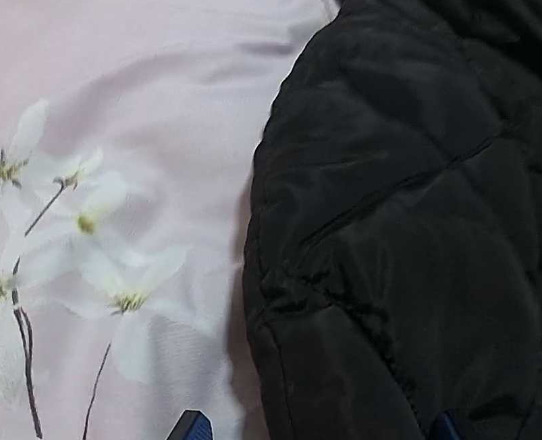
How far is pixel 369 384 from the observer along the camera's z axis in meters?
0.09

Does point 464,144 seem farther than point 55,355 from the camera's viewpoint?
Yes

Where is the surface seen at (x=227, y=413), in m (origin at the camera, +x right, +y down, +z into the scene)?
(-0.014, 0.056, 0.113)

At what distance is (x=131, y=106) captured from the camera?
0.566 ft

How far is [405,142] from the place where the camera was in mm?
154

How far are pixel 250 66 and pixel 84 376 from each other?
0.536 feet

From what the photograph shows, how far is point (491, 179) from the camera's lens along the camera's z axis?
6.37 inches

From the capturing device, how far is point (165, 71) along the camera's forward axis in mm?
190

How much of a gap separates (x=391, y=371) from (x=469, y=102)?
0.495 ft

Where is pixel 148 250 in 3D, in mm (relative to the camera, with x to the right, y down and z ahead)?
(-42, 9, 137)

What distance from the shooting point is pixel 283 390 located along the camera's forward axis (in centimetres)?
9.5

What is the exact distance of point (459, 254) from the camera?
12.0cm

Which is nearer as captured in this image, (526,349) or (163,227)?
(526,349)

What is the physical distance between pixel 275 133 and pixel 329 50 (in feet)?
0.21

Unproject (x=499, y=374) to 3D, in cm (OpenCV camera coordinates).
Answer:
(7.0, 4.6, 10.8)

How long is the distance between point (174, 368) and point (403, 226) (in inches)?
3.16

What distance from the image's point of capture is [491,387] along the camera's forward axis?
10.6cm

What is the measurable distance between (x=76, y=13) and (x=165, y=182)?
0.528 ft

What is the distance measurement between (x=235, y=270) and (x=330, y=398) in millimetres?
62

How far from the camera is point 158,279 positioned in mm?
132

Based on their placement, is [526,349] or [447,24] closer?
[526,349]

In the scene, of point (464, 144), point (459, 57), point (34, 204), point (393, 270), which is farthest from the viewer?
point (459, 57)

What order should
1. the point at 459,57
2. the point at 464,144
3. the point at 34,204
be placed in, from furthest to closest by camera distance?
the point at 459,57, the point at 464,144, the point at 34,204
